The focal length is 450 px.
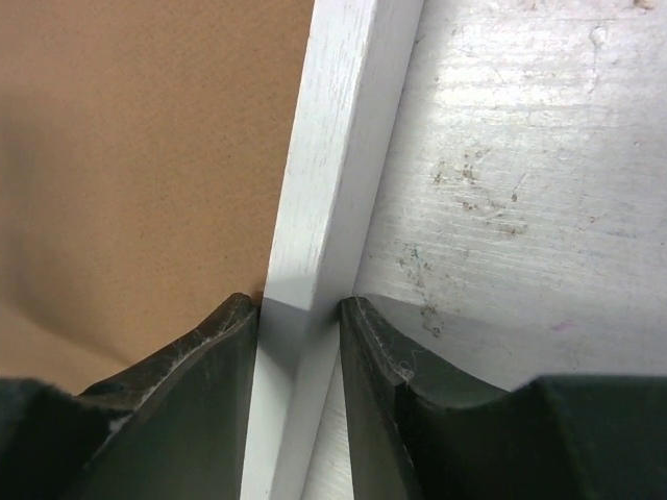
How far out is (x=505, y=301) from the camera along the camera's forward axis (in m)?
0.127

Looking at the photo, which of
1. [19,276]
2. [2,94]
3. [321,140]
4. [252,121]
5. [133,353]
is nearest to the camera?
[321,140]

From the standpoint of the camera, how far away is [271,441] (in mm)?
150

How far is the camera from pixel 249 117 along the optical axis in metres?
0.142

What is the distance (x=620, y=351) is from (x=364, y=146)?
0.269 feet

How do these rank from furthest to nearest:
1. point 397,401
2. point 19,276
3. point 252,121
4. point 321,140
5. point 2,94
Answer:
point 19,276 → point 2,94 → point 252,121 → point 321,140 → point 397,401

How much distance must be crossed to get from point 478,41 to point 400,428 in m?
0.101

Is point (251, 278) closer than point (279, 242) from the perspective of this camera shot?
No

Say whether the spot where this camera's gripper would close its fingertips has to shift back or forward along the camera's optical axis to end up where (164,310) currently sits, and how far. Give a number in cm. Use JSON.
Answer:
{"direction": "forward", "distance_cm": 3.4}

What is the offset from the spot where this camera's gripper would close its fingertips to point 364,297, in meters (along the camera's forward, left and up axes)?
(0.001, -0.022, 0.002)

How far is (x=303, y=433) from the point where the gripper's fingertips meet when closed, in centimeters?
4.7

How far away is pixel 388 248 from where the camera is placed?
0.142 metres

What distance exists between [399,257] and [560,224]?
45 mm

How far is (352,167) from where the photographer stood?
0.401ft

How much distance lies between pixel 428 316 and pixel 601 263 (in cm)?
4.8

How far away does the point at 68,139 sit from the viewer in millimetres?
197

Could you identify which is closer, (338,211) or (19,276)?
(338,211)

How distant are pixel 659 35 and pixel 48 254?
10.06 inches

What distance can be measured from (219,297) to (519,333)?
100mm

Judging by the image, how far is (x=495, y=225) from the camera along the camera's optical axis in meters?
0.124

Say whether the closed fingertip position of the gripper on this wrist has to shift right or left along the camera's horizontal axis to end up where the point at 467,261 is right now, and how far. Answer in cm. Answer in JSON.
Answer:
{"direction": "right", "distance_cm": 4.9}

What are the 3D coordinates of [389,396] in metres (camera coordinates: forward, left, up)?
(0.071, -0.009, -0.023)

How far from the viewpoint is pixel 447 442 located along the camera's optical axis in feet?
0.158

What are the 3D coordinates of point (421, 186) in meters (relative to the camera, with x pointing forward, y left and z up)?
(0.133, -0.025, 0.018)

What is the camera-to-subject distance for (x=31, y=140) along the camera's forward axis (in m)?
0.213

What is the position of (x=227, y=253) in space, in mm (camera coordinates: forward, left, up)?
(157, 37, -1)

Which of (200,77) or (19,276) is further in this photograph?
(19,276)
